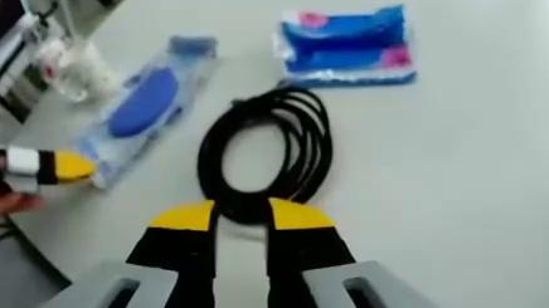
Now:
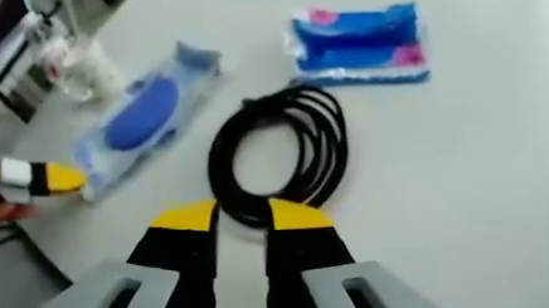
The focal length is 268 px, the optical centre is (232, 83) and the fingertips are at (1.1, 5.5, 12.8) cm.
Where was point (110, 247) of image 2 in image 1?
[108, 245]
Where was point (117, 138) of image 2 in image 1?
[119, 129]
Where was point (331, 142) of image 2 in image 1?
[316, 141]
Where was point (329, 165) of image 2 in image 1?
[313, 163]
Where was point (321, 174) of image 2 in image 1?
[306, 171]
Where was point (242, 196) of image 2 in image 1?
[231, 194]
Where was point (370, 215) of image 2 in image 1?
[355, 212]
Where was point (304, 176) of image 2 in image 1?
[289, 173]
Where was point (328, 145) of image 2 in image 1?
[313, 143]
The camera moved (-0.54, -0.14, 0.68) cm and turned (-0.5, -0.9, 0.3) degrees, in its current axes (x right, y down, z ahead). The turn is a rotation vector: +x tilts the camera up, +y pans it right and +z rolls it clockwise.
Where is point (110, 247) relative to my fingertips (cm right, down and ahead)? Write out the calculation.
Match in image 1: (108, 245)
Lens distortion: too large to triangulate
Depth ≈ 19.3 cm
Right of the camera ≈ -11.2 cm
Down from the camera ≈ 15.0 cm
Offset = (right, down, depth) - fingertips = (-11.2, 15.0, 19.3) - (1.1, 5.5, 12.8) = (-12.3, 9.5, 6.5) cm
Would the fingertips close on that exact spot? no
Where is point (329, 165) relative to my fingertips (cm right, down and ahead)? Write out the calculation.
Match in image 1: (313, 163)
Lens distortion: too large to triangulate
Depth ≈ 16.8 cm
Right of the camera ≈ 6.6 cm
Down from the camera ≈ 5.6 cm
Offset = (right, down, depth) - fingertips = (6.6, 5.6, 16.8) - (1.1, 5.5, 12.8) = (5.5, 0.1, 4.0) cm
Would the fingertips close on that exact spot? no
